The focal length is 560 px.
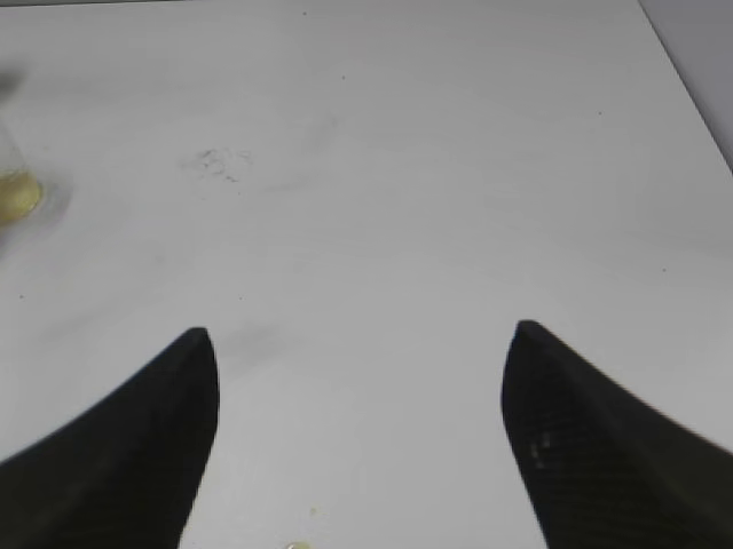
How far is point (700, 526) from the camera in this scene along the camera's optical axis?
60 mm

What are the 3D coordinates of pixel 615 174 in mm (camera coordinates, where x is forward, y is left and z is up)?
(459, -200, 65)

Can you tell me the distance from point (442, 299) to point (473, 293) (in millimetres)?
22

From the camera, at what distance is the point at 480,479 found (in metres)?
0.314

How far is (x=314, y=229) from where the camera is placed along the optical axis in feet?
1.412

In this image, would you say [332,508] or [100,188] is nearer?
[332,508]

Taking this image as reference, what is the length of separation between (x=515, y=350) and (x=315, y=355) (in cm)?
26.2

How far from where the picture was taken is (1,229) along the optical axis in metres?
0.437

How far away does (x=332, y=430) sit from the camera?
33.3 cm

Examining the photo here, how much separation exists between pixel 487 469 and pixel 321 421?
0.099 meters

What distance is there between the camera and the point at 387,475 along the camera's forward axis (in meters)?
0.316

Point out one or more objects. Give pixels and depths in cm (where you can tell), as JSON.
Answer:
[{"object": "small yellow drop", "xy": [297, 544]}, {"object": "cup", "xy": [13, 189], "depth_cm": 42.8}]

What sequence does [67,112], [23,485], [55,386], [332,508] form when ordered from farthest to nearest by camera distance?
[67,112] → [55,386] → [332,508] → [23,485]

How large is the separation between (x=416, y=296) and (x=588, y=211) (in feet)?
0.514

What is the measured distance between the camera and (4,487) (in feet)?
0.212

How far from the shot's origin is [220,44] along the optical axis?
58.7cm

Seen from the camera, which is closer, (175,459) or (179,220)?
(175,459)

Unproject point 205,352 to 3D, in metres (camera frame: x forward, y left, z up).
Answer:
(0.108, 0.031, -0.019)
